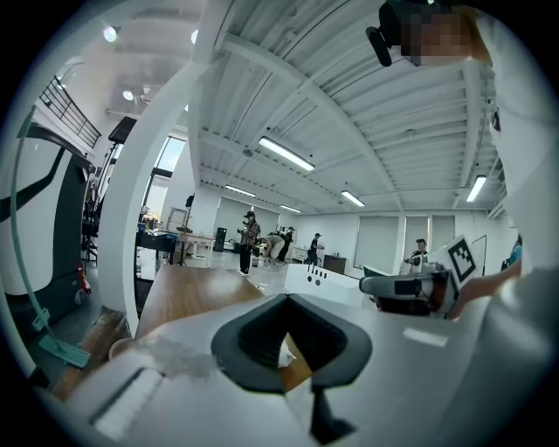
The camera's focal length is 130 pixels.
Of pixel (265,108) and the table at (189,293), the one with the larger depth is pixel (265,108).
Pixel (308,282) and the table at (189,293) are 215 cm apart.
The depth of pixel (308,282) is 233 cm.
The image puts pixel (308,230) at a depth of 502 cm.
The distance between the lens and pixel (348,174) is 289 cm.
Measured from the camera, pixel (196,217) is 465 cm away.
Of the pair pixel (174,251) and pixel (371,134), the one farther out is pixel (371,134).
